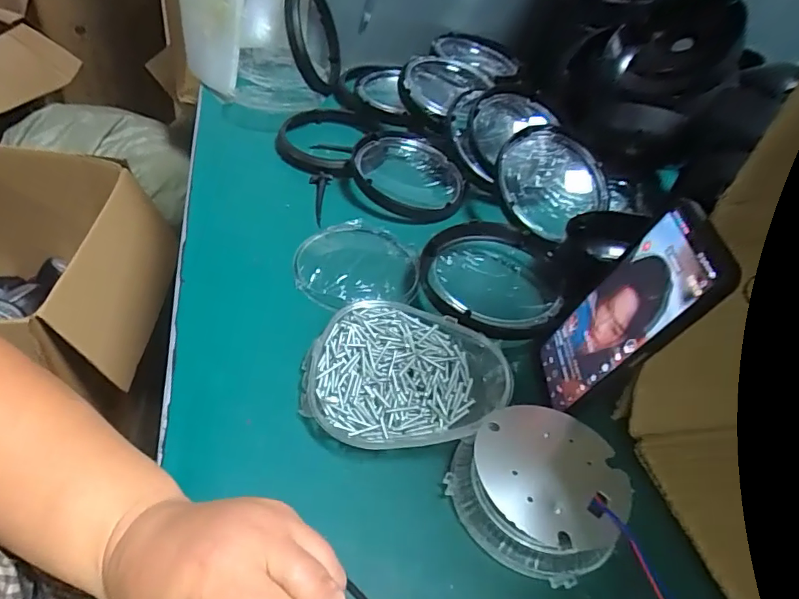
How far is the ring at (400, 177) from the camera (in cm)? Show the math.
Edges: (352, 180), (465, 180)
Real size across the view ≈ 13.0 cm
Apparent size = 465 - 352 = 113 px
Focal length ≈ 510 px
Distance = focal length * real size / apparent size = 510 * 13.0 / 113 = 58.7 cm
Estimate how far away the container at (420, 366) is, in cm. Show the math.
Edges: (301, 377), (513, 377)
Real size across the view ≈ 16.5 cm
Apparent size = 513 - 301 = 212 px
Distance = focal length * real size / apparent size = 510 * 16.5 / 212 = 39.7 cm
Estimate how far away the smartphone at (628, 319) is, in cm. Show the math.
Edges: (545, 382), (720, 235)
Real size across the view ≈ 15.9 cm
Apparent size = sqrt((720 - 545)^2 + (382 - 235)^2) = 229 px
Distance = focal length * real size / apparent size = 510 * 15.9 / 229 = 35.4 cm
